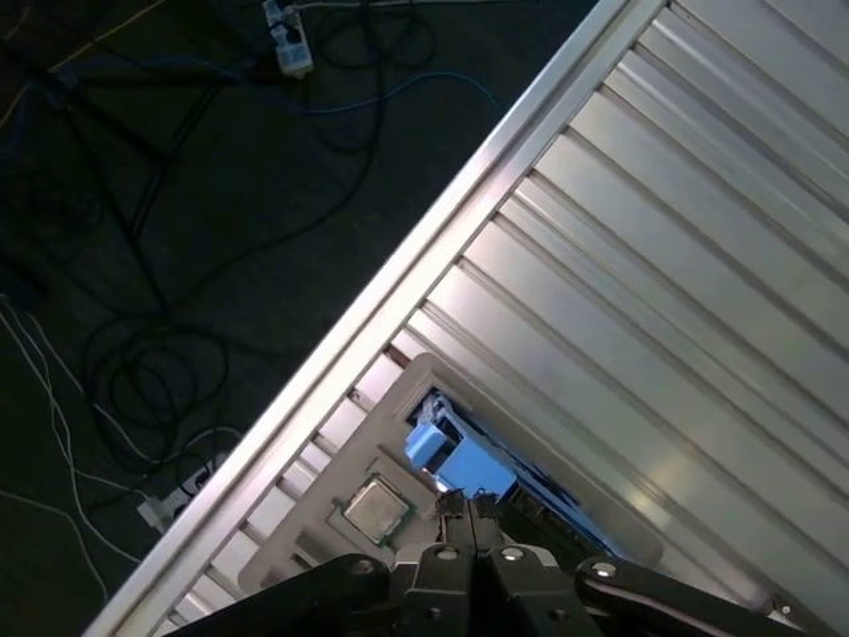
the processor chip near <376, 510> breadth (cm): 3.4
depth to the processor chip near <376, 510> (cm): 34.2
